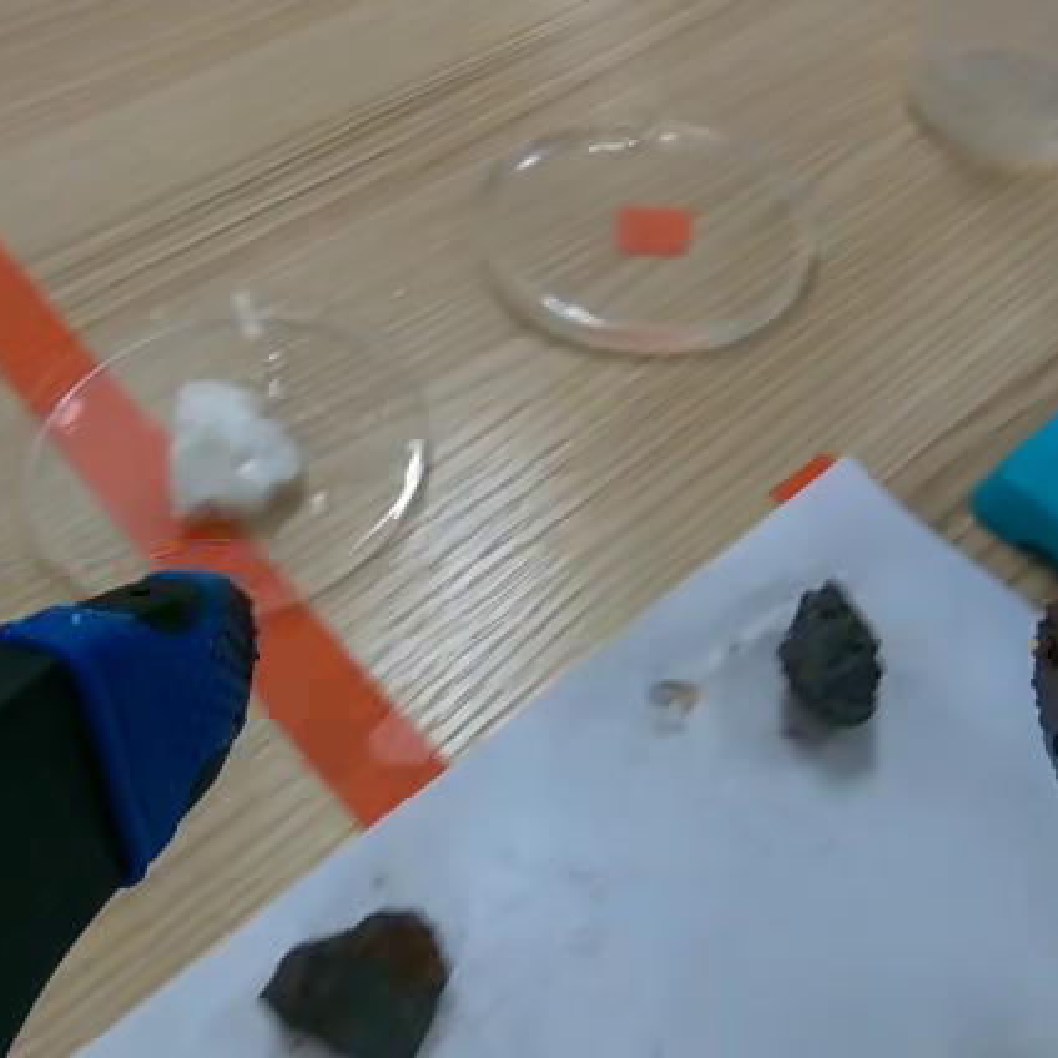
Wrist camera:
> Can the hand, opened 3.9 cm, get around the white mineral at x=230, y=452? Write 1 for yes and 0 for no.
1
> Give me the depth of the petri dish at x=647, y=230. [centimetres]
27.0
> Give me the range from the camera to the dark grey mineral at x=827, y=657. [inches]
7.2
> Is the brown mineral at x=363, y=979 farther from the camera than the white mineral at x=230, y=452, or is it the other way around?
white mineral
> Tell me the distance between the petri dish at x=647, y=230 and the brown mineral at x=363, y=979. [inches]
8.2
